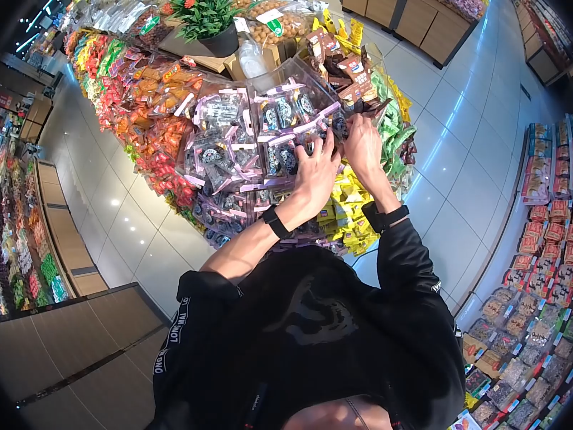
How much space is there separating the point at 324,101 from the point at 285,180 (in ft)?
0.785

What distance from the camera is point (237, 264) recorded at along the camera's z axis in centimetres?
36.9

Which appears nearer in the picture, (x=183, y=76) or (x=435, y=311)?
(x=435, y=311)

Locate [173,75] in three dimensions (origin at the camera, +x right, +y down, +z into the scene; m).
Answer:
(-0.292, -0.359, 0.425)

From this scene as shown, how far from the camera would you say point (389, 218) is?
1.308 ft

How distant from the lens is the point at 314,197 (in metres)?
0.393

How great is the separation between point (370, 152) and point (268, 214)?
0.234m

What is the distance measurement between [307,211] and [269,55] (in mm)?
375

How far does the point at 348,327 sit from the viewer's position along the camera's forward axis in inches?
11.10

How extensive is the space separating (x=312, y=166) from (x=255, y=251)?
18.9cm

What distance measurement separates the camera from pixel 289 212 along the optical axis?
383 millimetres

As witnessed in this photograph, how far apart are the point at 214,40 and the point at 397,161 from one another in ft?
2.168

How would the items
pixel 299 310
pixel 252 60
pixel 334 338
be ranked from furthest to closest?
pixel 252 60 → pixel 299 310 → pixel 334 338

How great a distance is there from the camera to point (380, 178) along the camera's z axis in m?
0.401

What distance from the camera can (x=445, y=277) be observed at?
145.1 centimetres

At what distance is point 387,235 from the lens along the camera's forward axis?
41.1 cm

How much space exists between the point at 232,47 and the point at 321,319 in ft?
1.939

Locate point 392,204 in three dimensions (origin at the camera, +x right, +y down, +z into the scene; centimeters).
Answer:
(20.7, -2.0, 39.2)

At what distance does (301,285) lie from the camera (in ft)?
1.320

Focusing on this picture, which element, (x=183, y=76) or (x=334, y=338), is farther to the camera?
(x=183, y=76)

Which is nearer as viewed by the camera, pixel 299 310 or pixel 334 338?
pixel 334 338

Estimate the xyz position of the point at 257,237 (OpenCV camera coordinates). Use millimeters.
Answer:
(-49, 39, 375)

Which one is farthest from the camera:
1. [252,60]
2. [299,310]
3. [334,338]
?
[252,60]
